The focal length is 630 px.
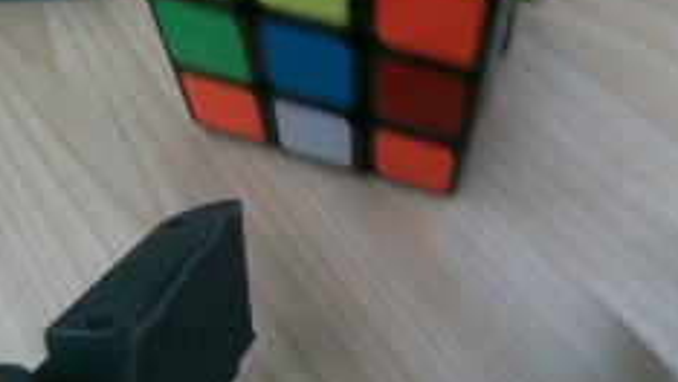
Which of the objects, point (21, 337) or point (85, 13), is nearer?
point (21, 337)

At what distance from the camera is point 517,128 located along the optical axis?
0.131 meters

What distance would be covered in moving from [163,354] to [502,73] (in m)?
0.100

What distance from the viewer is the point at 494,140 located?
130 millimetres

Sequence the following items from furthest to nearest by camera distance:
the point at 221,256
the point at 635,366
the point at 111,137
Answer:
the point at 111,137
the point at 635,366
the point at 221,256

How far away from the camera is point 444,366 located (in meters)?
0.107

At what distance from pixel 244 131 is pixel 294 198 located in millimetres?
16

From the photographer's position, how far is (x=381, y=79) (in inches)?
4.03

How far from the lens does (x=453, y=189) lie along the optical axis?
0.121 m

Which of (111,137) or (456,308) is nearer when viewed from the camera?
(456,308)

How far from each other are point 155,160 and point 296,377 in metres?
0.054

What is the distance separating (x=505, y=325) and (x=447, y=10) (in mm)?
57

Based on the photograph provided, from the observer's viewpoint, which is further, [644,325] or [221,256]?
[644,325]

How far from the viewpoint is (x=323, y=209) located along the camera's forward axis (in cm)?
12.5

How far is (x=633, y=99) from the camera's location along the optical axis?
13.4 centimetres

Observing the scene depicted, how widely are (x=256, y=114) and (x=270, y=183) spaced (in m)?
0.015

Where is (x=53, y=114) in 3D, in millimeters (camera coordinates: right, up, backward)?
(-59, 16, -141)

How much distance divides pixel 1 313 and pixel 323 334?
5.6cm

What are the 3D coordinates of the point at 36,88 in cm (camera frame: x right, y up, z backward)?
(-6.4, 2.2, -14.5)

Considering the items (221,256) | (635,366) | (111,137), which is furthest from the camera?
(111,137)

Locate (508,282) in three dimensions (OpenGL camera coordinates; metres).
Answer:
(0.032, -0.017, -0.114)

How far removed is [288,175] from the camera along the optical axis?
0.129 m

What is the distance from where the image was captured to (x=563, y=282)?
113mm
